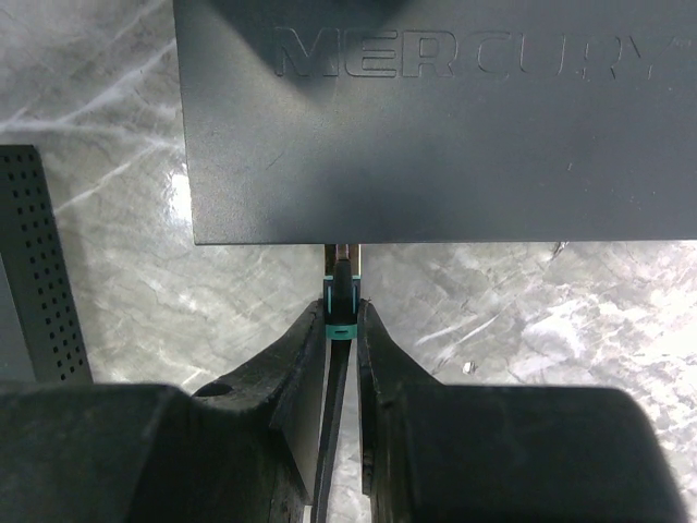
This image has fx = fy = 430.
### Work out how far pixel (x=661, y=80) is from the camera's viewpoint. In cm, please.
Somewhere near 11.8 cm.

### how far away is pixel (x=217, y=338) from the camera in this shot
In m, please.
Depth: 0.154 m.

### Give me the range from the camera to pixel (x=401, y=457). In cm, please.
I'd say 3.5 cm.

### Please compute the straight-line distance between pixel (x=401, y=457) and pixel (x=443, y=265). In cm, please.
Best guess: 12.0 cm.

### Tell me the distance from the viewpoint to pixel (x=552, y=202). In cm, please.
Depth: 12.6 cm.

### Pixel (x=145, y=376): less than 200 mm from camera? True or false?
True

